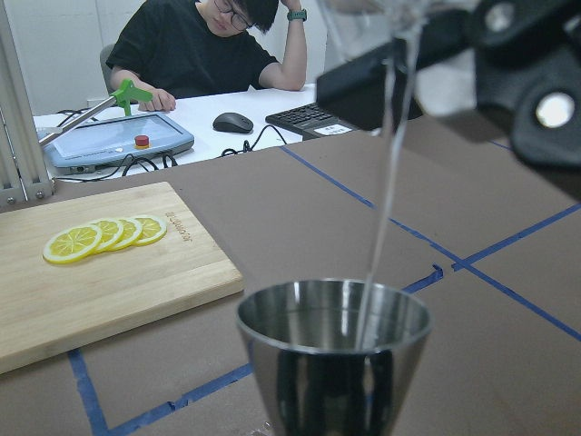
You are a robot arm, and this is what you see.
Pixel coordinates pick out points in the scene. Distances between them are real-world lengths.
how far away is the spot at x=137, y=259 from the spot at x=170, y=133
61.2 cm.
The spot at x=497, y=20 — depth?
12.0 cm.
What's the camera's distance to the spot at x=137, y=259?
43.0 cm.
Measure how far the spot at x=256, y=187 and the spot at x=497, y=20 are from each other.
51.2 cm.
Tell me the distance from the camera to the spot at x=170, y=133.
98.0 cm.
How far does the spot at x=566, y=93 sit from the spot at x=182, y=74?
145.1 cm.
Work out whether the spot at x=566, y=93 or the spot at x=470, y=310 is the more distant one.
The spot at x=470, y=310.
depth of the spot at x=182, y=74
141.5 cm.
